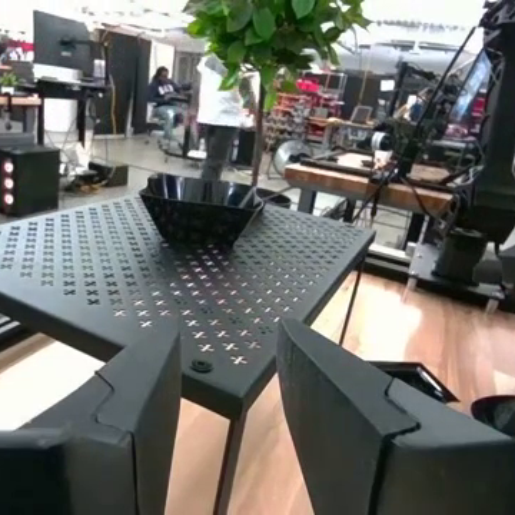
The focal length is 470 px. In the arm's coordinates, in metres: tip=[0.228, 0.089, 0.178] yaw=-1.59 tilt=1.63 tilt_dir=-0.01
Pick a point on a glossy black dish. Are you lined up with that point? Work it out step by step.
Glossy black dish: pixel (200, 209)
Where the gripper would land, going straight down: below the picture
Offset right in the picture ≈ -0.007 m
Offset up in the picture ≈ 0.238 m
Picture right, in the arm's axes = (cos(yaw), sin(yaw)) = (cos(-1.59), sin(-1.59)) = (-0.019, -1.000)
Picture up, in the arm's axes = (-sin(yaw), cos(yaw)) = (1.000, -0.019)
Move = offset right × picture right + offset up × picture up = -0.007 × (-0.019, -1.000) + 0.238 × (1.000, -0.019) = (0.238, 0.002) m
Target = tip + move = (0.228, 0.089) + (0.238, 0.002) = (0.466, 0.091) m
Length of the move = √(0.238² + 0.002²) = 0.238 m
Lined up (within 0.02 m)? 0.238 ≥ 0.02, so no
